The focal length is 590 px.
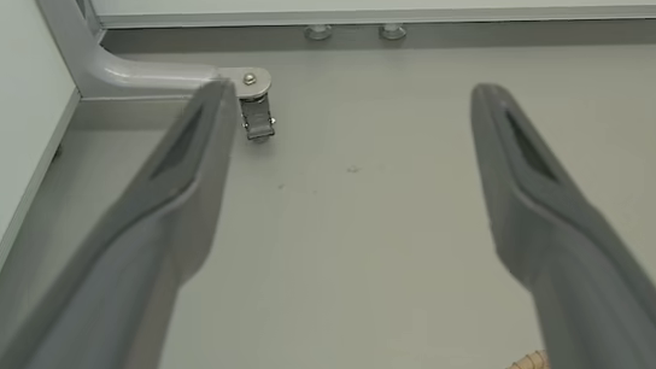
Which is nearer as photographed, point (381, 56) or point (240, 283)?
point (240, 283)

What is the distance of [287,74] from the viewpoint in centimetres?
65.7

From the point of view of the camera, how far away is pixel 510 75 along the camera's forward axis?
0.662 meters

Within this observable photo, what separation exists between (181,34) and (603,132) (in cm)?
49.3

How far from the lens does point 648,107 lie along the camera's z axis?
2.075ft

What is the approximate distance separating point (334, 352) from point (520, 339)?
14.7 centimetres

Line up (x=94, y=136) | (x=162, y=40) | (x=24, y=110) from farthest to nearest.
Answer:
(x=162, y=40), (x=94, y=136), (x=24, y=110)

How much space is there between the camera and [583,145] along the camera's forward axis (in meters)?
0.601

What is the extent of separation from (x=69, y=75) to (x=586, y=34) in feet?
1.954

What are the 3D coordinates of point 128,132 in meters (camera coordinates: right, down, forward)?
(-0.202, -0.053, 0.605)

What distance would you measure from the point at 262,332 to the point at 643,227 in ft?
1.150

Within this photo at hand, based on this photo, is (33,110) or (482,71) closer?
(33,110)

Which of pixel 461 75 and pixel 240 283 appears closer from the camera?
pixel 240 283

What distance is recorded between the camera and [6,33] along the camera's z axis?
474mm

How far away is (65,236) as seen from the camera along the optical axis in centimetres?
53.9

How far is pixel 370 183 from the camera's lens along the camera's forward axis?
57.2cm

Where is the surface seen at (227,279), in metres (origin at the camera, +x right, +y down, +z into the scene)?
(-0.083, 0.077, 0.517)

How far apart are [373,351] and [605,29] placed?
19.61 inches

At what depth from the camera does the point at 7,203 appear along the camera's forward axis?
501mm

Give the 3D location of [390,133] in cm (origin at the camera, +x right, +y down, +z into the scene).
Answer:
(6.5, -5.3, 60.8)

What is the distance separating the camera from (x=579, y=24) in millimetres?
717

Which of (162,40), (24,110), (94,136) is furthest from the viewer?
(162,40)

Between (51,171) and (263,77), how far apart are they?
0.733 feet
